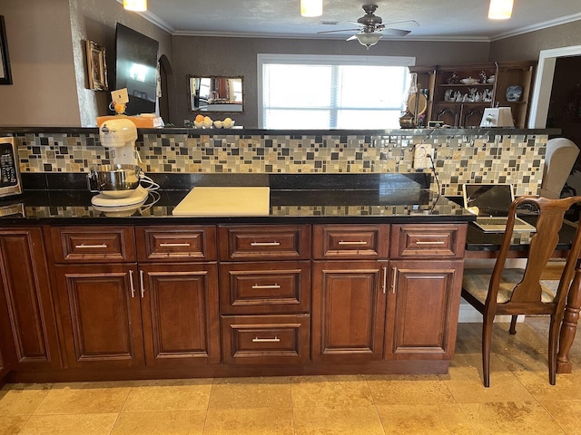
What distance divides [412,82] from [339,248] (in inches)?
45.7

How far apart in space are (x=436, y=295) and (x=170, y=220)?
122cm

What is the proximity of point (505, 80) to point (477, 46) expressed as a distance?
46.0 inches

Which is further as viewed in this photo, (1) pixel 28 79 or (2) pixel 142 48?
(2) pixel 142 48

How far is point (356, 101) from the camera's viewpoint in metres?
7.00

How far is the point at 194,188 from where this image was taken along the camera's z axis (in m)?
2.27

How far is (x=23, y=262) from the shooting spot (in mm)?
1843

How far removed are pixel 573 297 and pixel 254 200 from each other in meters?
1.55

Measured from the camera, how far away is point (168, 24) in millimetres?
5801

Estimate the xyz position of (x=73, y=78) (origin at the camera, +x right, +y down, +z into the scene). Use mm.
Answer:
(-1654, -1065, 3338)

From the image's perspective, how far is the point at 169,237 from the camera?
6.05 feet

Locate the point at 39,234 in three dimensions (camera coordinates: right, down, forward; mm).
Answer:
(-1039, 70, 1809)

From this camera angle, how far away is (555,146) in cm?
452

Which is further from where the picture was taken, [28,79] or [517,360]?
[28,79]

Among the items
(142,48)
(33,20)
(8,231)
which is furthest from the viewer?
(142,48)

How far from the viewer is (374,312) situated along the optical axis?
6.54 ft

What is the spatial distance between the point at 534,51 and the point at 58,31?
552 cm

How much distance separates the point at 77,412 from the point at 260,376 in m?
0.81

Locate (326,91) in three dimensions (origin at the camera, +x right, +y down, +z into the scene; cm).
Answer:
(57, -201, 694)

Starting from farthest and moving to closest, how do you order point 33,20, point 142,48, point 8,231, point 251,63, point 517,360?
point 251,63 > point 142,48 > point 33,20 > point 517,360 > point 8,231

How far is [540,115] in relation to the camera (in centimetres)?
562

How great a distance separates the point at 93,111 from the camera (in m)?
3.67

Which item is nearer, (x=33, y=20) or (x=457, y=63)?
(x=33, y=20)
